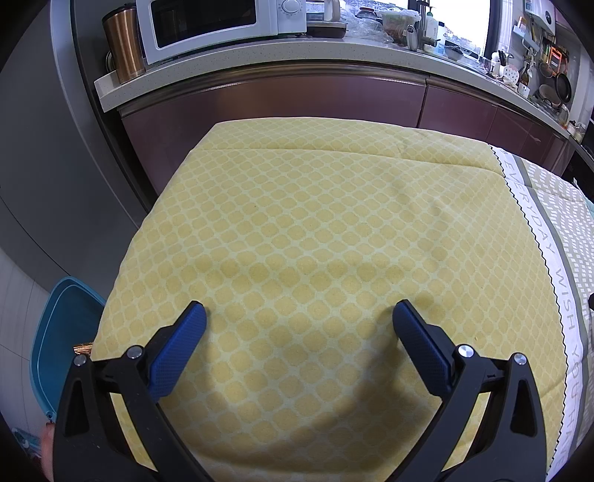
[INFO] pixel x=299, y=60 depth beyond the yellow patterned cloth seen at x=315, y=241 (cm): 20.6
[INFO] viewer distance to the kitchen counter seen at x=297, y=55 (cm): 33.1
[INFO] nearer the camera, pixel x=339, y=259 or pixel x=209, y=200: pixel x=339, y=259
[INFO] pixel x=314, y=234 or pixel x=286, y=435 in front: pixel x=286, y=435
